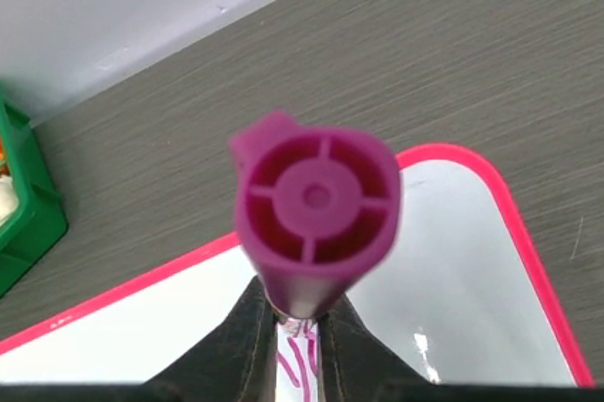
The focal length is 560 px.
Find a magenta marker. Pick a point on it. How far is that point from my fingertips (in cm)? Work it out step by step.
Where the fingertips would meet: at (297, 295), depth ~ 14.9 cm
Magenta marker: at (316, 207), depth ~ 5.5 cm
Ahead = object depth - fingertip depth = 5.5 - 14.9 = -9.4 cm
Right of the fingertips ~ 0.4 cm
Down from the fingertips ~ -2.0 cm
Total distance = sqrt(ahead**2 + right**2 + down**2) = sqrt((-9.4)**2 + 0.4**2 + (-2.0)**2) = 9.6 cm
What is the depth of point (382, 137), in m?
0.422
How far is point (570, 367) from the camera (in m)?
0.190
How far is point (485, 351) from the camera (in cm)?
19.7
